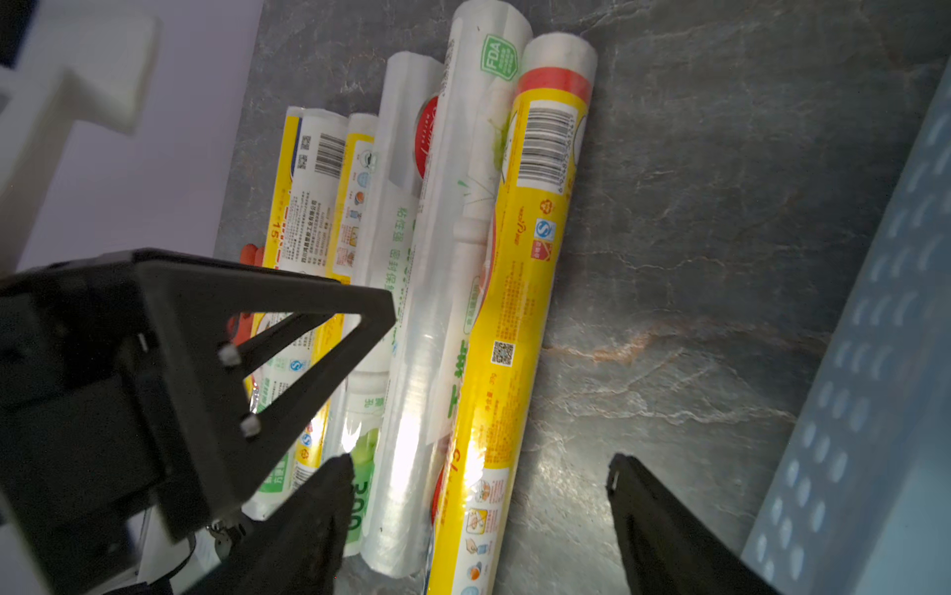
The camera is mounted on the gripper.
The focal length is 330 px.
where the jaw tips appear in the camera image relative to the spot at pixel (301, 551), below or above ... above
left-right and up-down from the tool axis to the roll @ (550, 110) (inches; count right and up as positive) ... [1.3, 3.5]
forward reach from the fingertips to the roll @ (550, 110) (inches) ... 4.7
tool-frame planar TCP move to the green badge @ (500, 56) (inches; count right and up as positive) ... [0.4, 4.4]
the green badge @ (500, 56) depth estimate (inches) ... 7.0
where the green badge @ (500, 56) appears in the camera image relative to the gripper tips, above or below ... above
